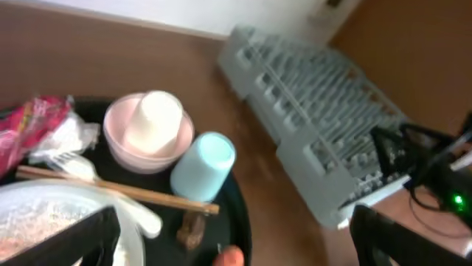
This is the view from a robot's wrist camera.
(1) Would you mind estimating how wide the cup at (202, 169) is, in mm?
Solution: 62 millimetres
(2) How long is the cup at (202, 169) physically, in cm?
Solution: 10.0 centimetres
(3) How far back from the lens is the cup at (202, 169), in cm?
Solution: 29.9 centimetres
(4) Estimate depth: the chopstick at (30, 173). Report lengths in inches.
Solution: 10.5 inches
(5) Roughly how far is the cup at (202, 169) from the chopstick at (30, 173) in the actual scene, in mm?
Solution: 192 millimetres
